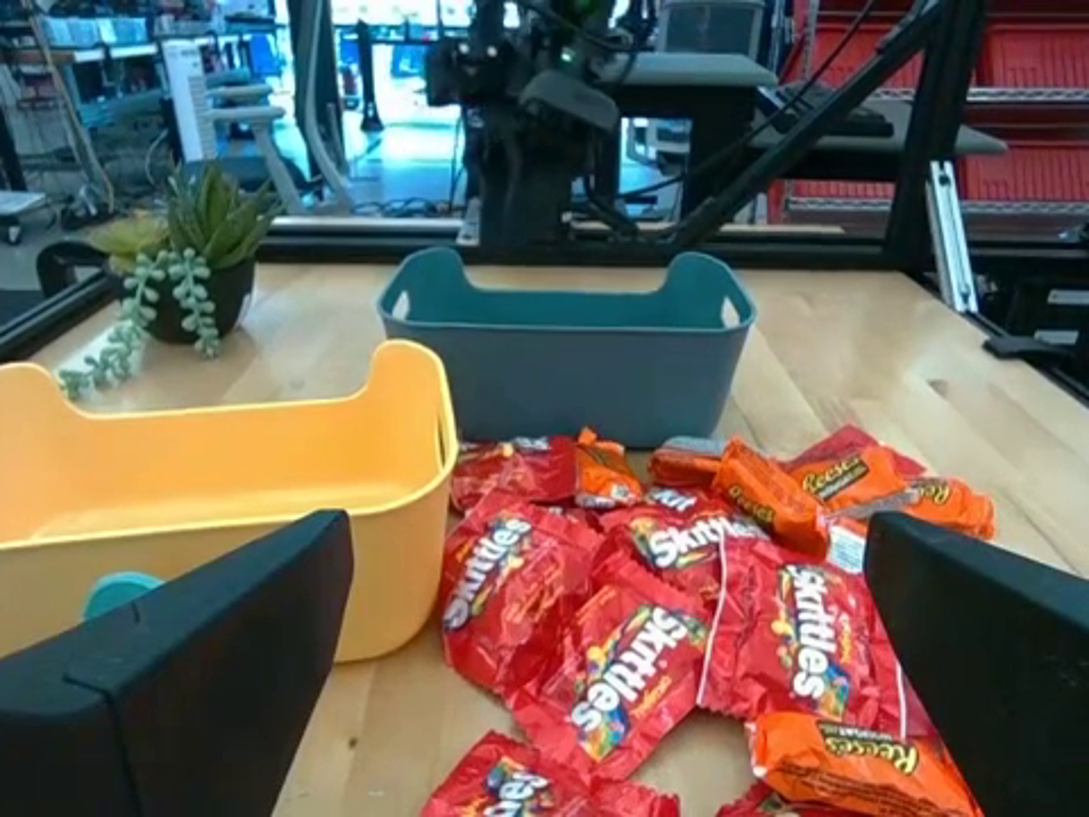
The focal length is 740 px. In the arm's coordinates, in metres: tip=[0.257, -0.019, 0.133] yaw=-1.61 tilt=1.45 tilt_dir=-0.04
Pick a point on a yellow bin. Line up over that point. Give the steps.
Yellow bin: at (62, 495)
Spot straight below the gripper: below the image
Gap right in the image ≈ -0.241 m
Gap up in the image ≈ 0.197 m
Image right, in the arm's axes = (cos(yaw), sin(yaw)) = (cos(-1.61), sin(-1.61)) = (-0.039, -0.999)
Image up, in the arm's axes = (-sin(yaw), cos(yaw)) = (0.999, -0.039)
Move = gap right × image right + gap up × image up = -0.241 × (-0.039, -0.999) + 0.197 × (0.999, -0.039) = (0.206, 0.233) m
New position = tip + move = (0.257, -0.019) + (0.206, 0.233) = (0.463, 0.214) m
Length of the move = √(0.206² + 0.233²) = 0.311 m
Already lined up (within 0.02 m)? 0.311 ≥ 0.02, so no
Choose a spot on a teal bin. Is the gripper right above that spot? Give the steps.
Teal bin: at (611, 361)
Spot straight below the gripper: below the image
Gap right in the image ≈ 0.018 m
Gap up in the image ≈ 0.258 m
Image right, in the arm's axes = (cos(yaw), sin(yaw)) = (cos(-1.61), sin(-1.61)) = (-0.039, -0.999)
Image up, in the arm's axes = (-sin(yaw), cos(yaw)) = (0.999, -0.039)
Move = gap right × image right + gap up × image up = 0.018 × (-0.039, -0.999) + 0.258 × (0.999, -0.039) = (0.257, -0.028) m
New position = tip + move = (0.257, -0.019) + (0.257, -0.028) = (0.514, -0.047) m
Length of the move = √(0.257² + (-0.028)²) = 0.259 m
Lined up (within 0.02 m)? 0.259 ≥ 0.02, so no
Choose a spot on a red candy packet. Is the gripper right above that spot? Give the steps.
Red candy packet: at (606, 702)
Spot straight below the gripper: below the image
Gap right in the image ≈ 0.007 m
Gap up in the image ≈ 0.091 m
Image right, in the arm's axes = (cos(yaw), sin(yaw)) = (cos(-1.61), sin(-1.61)) = (-0.039, -0.999)
Image up, in the arm's axes = (-sin(yaw), cos(yaw)) = (0.999, -0.039)
Move = gap right × image right + gap up × image up = 0.007 × (-0.039, -0.999) + 0.091 × (0.999, -0.039) = (0.091, -0.011) m
New position = tip + move = (0.257, -0.019) + (0.091, -0.011) = (0.348, -0.030) m
Length of the move = √(0.091² + (-0.011)²) = 0.092 m
Lined up (within 0.02 m)? 0.092 ≥ 0.02, so no
